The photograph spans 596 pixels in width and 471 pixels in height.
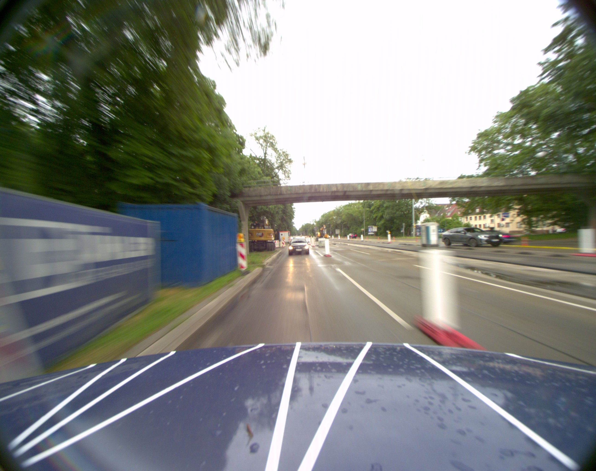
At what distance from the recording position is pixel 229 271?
307 inches

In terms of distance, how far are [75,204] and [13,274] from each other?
770 cm

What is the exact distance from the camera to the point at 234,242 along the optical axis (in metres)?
8.42

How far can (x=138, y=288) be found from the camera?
4.21 meters

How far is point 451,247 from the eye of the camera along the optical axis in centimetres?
1698

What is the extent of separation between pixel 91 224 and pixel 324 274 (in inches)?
288

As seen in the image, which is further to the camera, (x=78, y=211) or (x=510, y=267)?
(x=510, y=267)

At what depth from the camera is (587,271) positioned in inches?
280

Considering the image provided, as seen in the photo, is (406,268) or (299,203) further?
(299,203)

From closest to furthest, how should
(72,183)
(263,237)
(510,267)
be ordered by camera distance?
(72,183) → (510,267) → (263,237)

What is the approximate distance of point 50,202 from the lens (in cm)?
678

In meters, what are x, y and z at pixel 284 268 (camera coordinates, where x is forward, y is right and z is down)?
(11.05, -0.77, 1.59)

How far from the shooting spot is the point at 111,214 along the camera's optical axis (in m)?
8.66

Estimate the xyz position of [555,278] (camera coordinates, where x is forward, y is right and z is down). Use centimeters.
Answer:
(674, 824, 130)

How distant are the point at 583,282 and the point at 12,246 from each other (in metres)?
11.7

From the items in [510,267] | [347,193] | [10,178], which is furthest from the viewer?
[347,193]

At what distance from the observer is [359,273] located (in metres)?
8.67

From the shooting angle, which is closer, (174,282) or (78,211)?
(174,282)

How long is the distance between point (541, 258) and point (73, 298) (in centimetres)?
1628

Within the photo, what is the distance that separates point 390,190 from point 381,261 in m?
8.03

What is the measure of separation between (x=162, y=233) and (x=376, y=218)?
6946 centimetres

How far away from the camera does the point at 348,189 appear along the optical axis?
56.3 ft

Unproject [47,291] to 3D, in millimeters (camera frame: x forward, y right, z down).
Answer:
(2212, -2661, 571)
